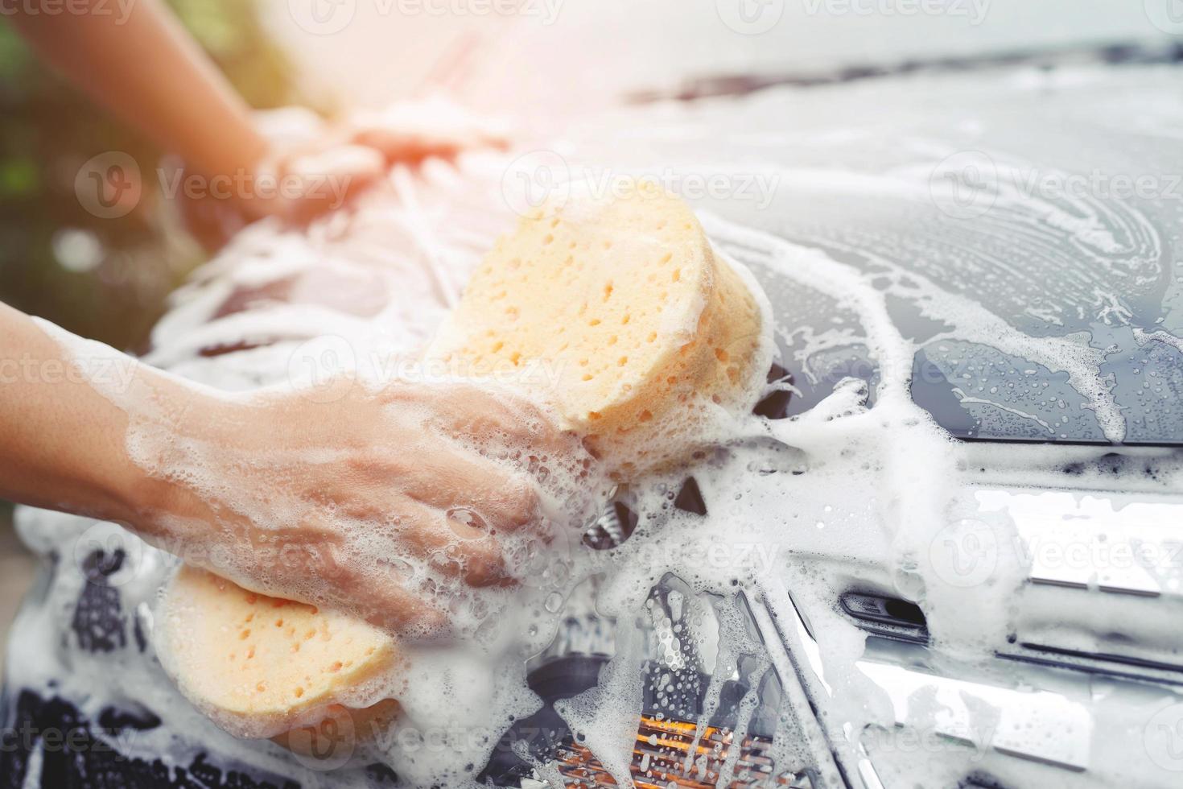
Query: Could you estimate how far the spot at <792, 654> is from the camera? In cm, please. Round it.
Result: 27 centimeters
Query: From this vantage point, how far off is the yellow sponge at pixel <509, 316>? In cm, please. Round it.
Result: 32 centimeters
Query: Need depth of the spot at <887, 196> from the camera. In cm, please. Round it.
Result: 37 centimeters
